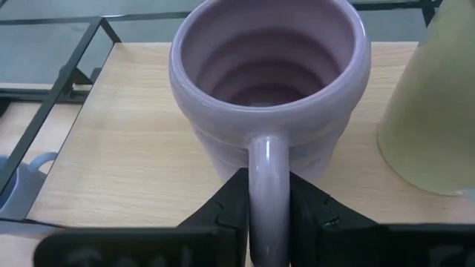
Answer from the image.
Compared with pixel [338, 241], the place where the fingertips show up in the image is higher.
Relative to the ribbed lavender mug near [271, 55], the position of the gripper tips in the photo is lower.
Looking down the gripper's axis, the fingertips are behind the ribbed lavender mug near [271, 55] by 5.8 cm.
